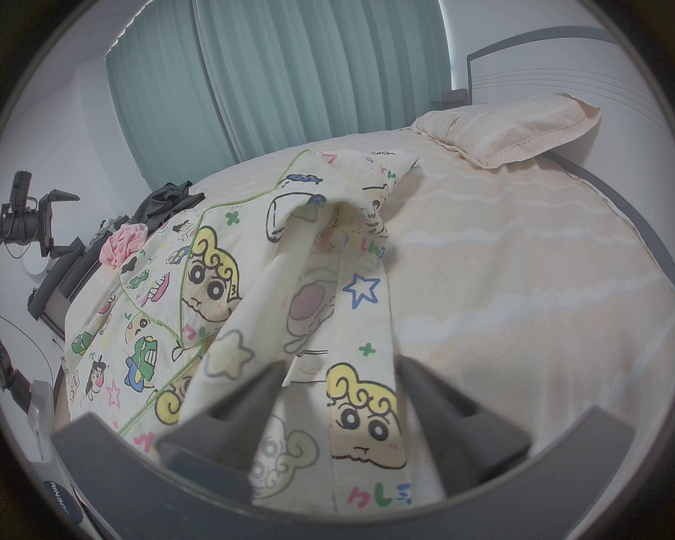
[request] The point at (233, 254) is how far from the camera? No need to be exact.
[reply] Approx. 8 cm
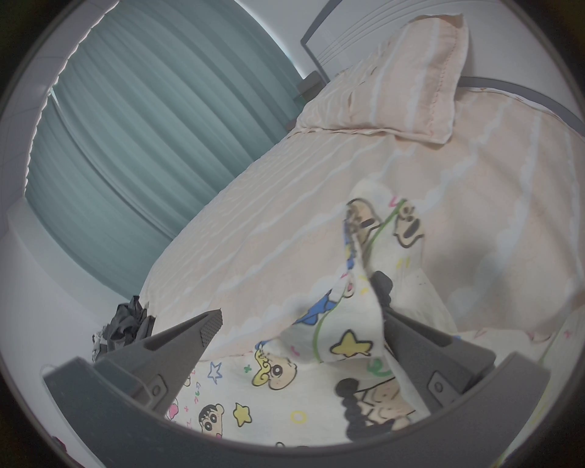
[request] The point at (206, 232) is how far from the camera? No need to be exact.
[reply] Approx. 49 cm
